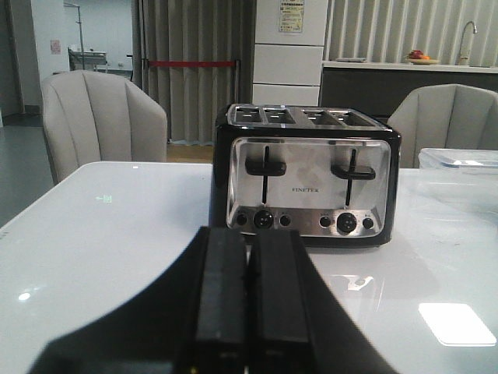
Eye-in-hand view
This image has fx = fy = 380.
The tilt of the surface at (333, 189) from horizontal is 88°.
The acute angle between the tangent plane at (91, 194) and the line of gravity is 90°.
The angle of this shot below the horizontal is 20°.
